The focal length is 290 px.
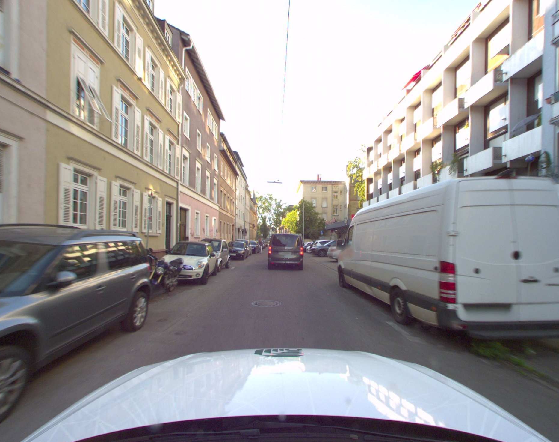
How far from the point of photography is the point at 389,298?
19.8ft

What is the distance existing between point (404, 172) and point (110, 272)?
1507 inches

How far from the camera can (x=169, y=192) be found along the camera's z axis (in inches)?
655

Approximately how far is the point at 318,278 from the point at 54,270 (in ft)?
31.9

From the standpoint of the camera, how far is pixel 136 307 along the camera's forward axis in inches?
189

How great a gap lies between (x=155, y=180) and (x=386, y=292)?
12.7 meters

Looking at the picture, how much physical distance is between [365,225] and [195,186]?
1686 cm

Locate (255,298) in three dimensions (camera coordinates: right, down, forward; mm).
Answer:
(-620, 1946, 7309)

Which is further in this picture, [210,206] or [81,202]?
[210,206]

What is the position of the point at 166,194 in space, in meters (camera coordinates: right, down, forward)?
(-6.28, -1.45, 16.22)

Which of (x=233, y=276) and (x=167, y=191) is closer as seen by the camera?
(x=233, y=276)

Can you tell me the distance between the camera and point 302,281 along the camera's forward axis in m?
10.7

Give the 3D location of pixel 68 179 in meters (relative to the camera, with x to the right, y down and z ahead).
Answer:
(-6.14, -1.19, 8.46)

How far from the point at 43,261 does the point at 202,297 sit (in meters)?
4.66

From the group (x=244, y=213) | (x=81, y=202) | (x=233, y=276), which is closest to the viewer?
(x=81, y=202)

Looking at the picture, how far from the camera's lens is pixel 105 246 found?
4107mm

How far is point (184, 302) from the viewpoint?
6791mm

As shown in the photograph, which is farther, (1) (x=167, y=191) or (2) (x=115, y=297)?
(1) (x=167, y=191)

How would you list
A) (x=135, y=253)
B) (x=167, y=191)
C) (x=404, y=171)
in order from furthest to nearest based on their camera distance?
(x=404, y=171) > (x=167, y=191) > (x=135, y=253)

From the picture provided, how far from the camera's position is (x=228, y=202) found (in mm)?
37101

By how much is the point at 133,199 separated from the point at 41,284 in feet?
33.8

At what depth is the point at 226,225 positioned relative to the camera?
1382 inches

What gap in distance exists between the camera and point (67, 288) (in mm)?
3161
